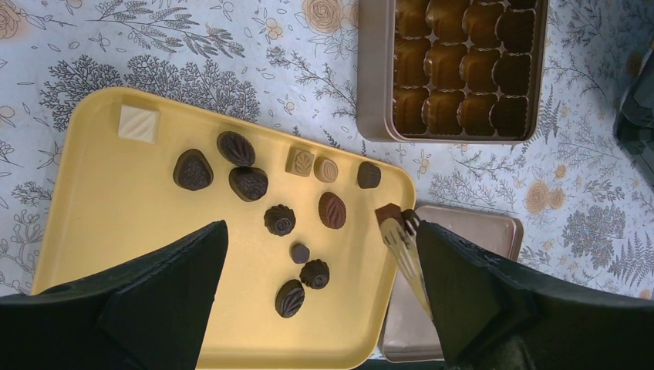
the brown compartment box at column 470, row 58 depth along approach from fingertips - 22.1 centimetres
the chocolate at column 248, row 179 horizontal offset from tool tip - Left 6.6 centimetres
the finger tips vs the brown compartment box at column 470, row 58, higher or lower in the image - Lower
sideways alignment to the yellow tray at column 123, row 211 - Left 16.1 centimetres
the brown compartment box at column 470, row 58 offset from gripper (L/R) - Right 14.0 centimetres
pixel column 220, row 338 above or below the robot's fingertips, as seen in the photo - Below
